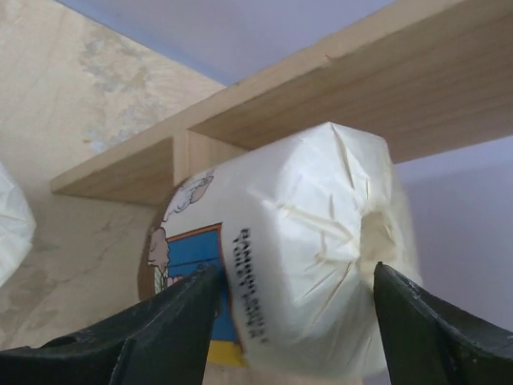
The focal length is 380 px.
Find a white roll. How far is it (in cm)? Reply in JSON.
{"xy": [297, 217], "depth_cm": 13.0}
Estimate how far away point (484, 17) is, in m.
0.15
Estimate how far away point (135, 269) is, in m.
0.42
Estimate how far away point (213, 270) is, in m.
0.14
